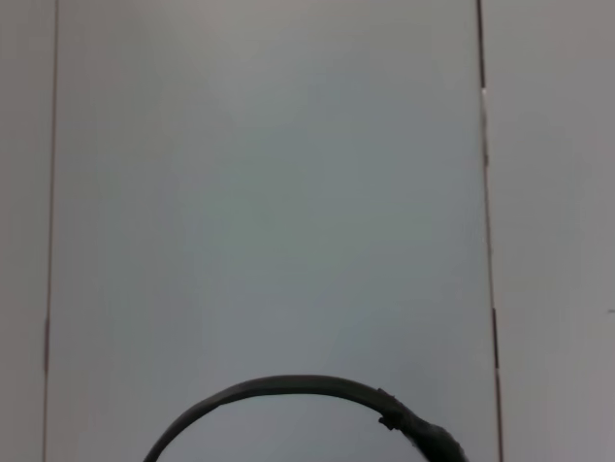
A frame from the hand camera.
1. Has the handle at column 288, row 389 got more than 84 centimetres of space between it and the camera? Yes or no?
No
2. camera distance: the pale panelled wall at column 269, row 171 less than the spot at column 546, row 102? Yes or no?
No
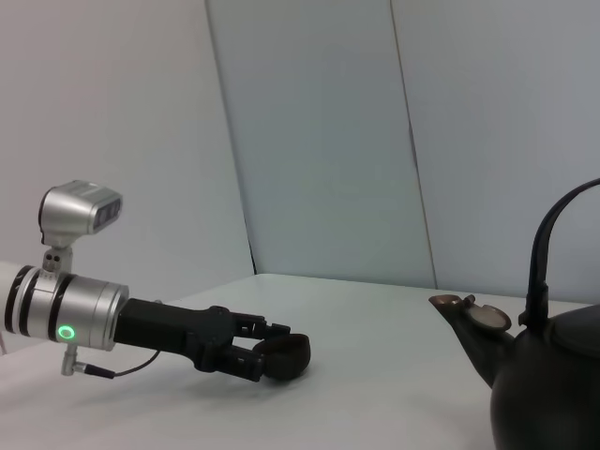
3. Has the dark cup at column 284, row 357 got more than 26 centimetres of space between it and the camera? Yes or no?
Yes
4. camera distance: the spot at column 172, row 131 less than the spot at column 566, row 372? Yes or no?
No
